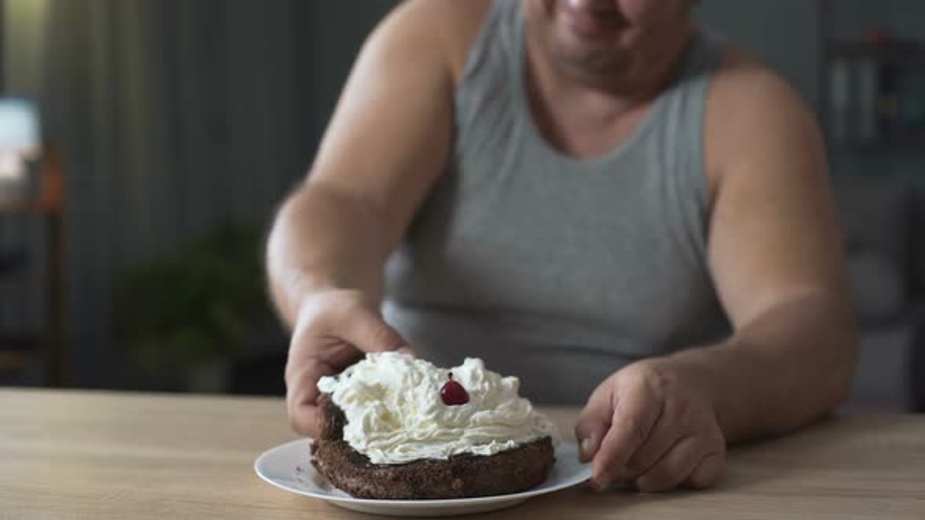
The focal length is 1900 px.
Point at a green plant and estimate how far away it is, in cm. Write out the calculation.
Location: (193, 301)
Edge pixels: (123, 343), (259, 259)
Size in the image = sqrt((259 - 123)^2 + (343 - 259)^2) = 160 px
Real size ≈ 41.1 cm
Distance from the camera = focal length * real size / size in the image = 1900 * 41.1 / 160 = 488.1 cm
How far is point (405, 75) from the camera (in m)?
1.97
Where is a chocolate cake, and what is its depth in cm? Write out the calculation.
Location: (425, 470)
Edge pixels: (312, 461), (544, 476)
Size in the image = sqrt((544 - 312)^2 + (476 - 461)^2) = 232 px
Real size ≈ 16.1 cm
Distance from the camera = focal length * real size / size in the image = 1900 * 16.1 / 232 = 131.9 cm
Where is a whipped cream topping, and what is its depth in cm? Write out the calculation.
Location: (422, 415)
Edge pixels: (319, 387), (554, 428)
Size in the image = sqrt((554 - 319)^2 + (428 - 387)^2) = 239 px
Real size ≈ 17.1 cm
Distance from the camera = focal length * real size / size in the image = 1900 * 17.1 / 239 = 135.9 cm
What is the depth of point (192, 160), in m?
5.49
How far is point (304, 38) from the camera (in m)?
6.42
